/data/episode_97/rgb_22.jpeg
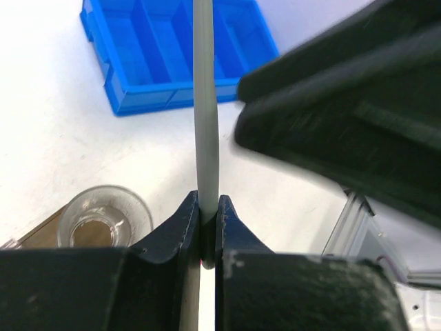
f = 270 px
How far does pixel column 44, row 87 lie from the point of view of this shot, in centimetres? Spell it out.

thirty-eight centimetres

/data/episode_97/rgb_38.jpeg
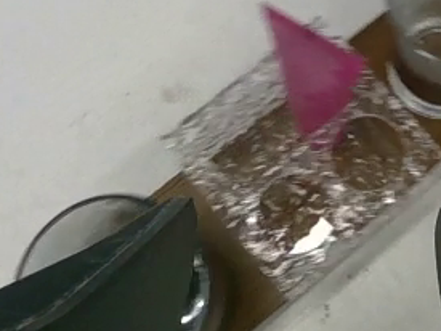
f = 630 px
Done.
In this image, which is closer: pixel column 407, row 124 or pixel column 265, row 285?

pixel column 407, row 124

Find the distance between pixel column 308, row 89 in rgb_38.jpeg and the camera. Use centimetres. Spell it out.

twenty-eight centimetres

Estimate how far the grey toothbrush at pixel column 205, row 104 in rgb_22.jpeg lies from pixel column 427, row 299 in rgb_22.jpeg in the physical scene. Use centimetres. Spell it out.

forty-five centimetres

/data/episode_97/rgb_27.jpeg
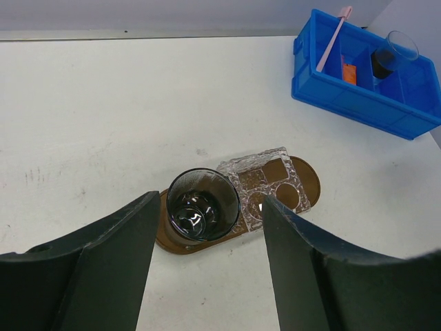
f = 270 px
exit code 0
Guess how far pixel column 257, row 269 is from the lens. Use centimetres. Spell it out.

forty-two centimetres

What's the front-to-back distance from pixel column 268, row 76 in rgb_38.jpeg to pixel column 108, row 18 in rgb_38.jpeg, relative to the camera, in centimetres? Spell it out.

fourteen centimetres

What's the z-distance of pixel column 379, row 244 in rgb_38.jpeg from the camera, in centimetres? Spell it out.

thirty-nine centimetres

